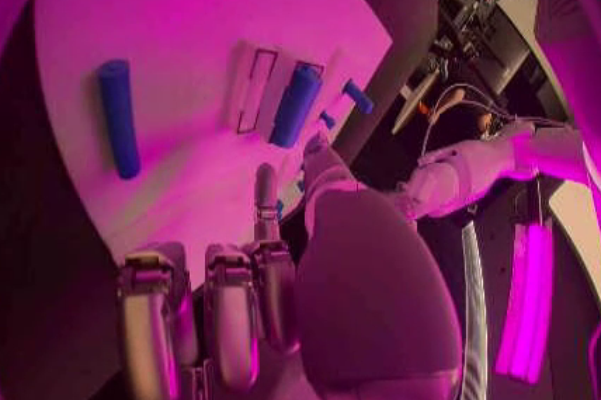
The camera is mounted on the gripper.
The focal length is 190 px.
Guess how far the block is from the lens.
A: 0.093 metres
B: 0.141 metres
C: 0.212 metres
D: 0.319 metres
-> B: 0.141 metres
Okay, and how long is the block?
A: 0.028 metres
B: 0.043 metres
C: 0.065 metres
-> C: 0.065 metres
